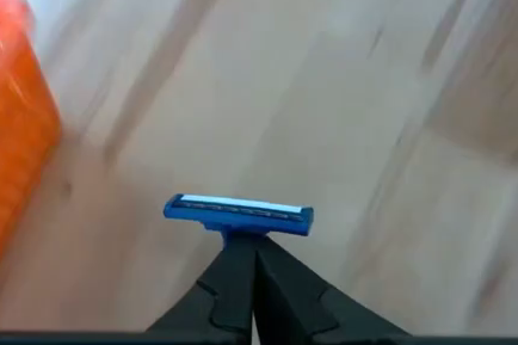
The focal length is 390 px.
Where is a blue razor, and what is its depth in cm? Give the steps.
Location: (238, 213)
Edges: (164, 209), (311, 225)
Apparent size = √((311 − 164)² + (225 − 209)²) = 148 px
Actual size ≈ 3.9 cm
Depth = focal length × actual size ÷ apparent size = 390 × 3.9 ÷ 148 = 10.3 cm
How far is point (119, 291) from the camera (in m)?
0.135
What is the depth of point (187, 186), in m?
0.144
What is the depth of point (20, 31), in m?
0.106
